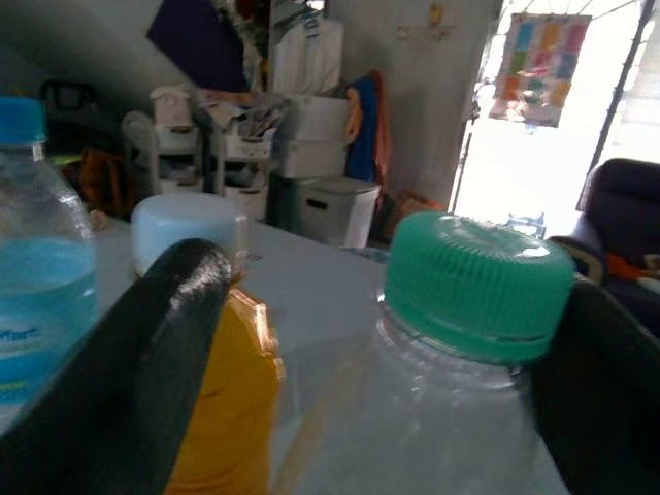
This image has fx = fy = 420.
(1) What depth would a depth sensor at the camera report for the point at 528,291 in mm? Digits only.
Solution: 68
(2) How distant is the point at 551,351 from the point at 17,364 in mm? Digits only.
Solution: 190
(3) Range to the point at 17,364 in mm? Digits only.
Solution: 165
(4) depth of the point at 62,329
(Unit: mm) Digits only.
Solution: 178
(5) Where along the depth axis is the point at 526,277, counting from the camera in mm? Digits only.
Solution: 68
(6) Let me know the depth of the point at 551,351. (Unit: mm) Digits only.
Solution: 77
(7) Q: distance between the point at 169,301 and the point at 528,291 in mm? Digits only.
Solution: 58
